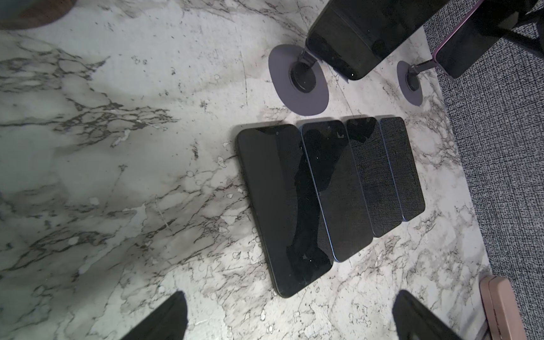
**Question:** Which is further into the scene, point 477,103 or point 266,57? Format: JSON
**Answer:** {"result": "point 477,103"}

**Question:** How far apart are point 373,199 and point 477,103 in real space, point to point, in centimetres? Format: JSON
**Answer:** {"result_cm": 43.8}

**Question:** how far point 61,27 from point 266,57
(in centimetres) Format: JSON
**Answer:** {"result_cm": 15.8}

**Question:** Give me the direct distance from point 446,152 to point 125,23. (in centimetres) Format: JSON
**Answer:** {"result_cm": 53.0}

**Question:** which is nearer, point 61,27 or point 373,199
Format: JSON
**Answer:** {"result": "point 61,27"}

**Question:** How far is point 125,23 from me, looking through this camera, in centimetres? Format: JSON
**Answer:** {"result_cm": 17.9}

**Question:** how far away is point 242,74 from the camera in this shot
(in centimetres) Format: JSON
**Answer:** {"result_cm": 21.8}

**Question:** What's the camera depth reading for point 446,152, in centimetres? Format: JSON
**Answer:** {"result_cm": 40.9}

